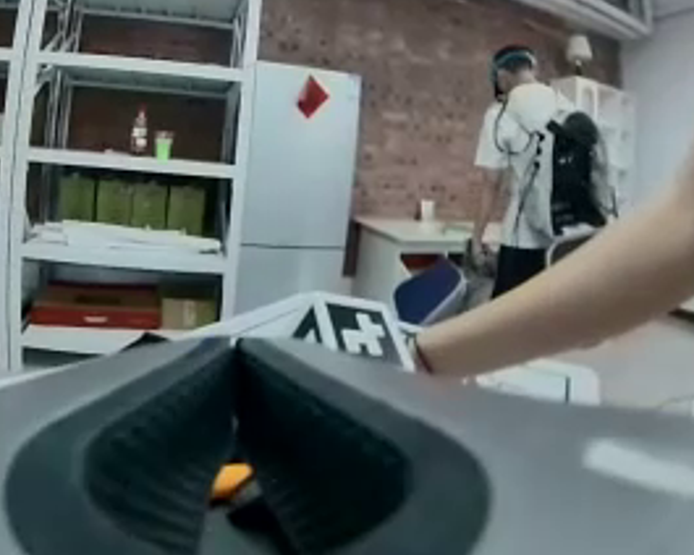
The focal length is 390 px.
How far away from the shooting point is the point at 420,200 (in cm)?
287.5

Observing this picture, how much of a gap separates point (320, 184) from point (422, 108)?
129.8 centimetres

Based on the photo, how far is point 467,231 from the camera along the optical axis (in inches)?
105.34

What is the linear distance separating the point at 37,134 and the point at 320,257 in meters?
1.68

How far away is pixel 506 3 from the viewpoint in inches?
107.95

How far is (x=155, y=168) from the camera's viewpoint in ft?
4.81

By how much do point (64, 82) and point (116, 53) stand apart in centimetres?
35.2

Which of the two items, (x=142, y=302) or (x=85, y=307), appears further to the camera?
(x=142, y=302)

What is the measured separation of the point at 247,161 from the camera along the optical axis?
1.57 meters

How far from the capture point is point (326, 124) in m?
1.75

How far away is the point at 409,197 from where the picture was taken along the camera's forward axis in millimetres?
2832

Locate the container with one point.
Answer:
[255,509]

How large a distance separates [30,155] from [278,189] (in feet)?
3.67

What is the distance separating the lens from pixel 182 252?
165.5 cm

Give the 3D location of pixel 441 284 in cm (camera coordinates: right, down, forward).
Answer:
(28.4, 2.4, 127.4)

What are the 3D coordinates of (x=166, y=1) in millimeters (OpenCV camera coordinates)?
(-854, -1359, 1493)

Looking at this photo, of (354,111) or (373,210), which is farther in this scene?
(373,210)

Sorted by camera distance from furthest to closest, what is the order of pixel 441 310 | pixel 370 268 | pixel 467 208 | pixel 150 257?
pixel 467 208
pixel 370 268
pixel 150 257
pixel 441 310
